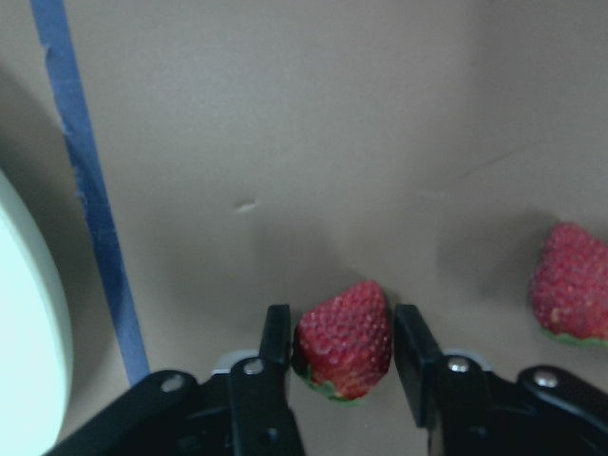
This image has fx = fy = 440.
(1) How wide is the red strawberry at (343, 336), for grasping purposes, in inches? Tell me briefly.
Solution: Maybe 1.3 in.
